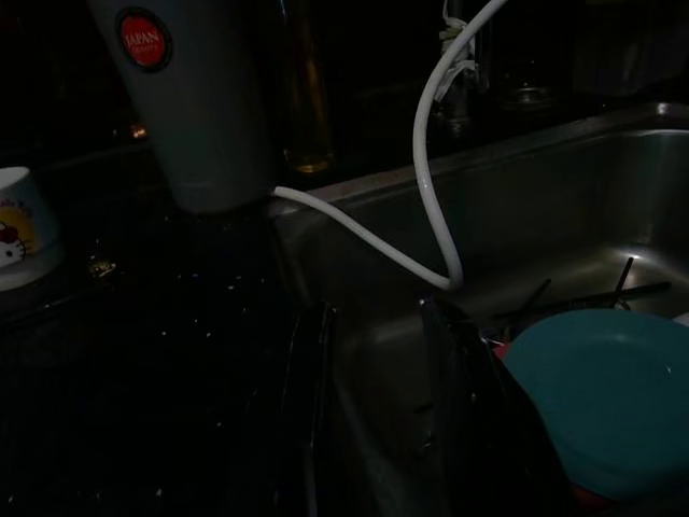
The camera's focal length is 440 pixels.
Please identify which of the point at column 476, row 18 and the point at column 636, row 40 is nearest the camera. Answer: point at column 476, row 18
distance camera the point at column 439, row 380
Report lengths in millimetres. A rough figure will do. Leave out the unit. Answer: 93
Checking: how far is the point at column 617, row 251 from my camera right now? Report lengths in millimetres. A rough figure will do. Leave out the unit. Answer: 598
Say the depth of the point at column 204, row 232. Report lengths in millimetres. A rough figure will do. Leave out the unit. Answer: 412
